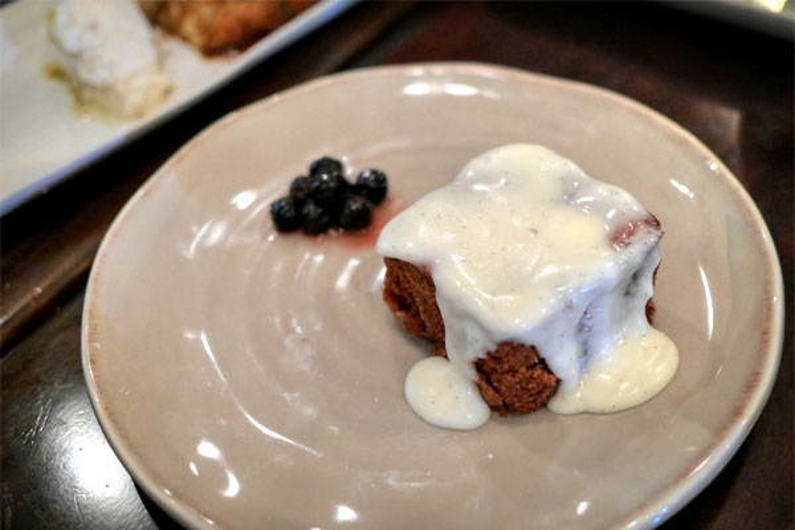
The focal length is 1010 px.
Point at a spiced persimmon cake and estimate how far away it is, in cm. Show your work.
Location: (528, 290)
Edges: (387, 224), (676, 367)
Span in the image = sqrt((676 - 387)**2 + (367 - 224)**2) = 322 px
Physical span ~ 9.5 cm
Depth = focal length * physical span / span in the image = 1010 * 9.5 / 322 = 29.8 cm
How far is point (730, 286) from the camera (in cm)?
31.3
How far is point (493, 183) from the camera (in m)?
0.317
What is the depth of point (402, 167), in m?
0.375
